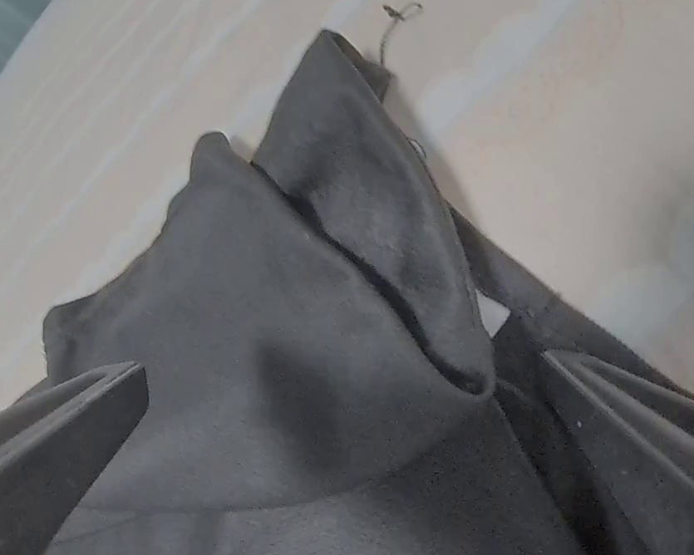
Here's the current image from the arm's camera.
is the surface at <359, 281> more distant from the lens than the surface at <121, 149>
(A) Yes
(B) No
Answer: B
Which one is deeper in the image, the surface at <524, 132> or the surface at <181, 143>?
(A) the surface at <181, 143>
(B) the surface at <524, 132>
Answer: A
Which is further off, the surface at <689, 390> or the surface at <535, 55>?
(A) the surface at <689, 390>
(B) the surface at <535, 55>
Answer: B
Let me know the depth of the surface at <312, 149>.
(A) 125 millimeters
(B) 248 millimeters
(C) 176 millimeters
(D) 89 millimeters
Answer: A
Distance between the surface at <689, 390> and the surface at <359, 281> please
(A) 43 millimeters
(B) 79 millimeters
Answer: B
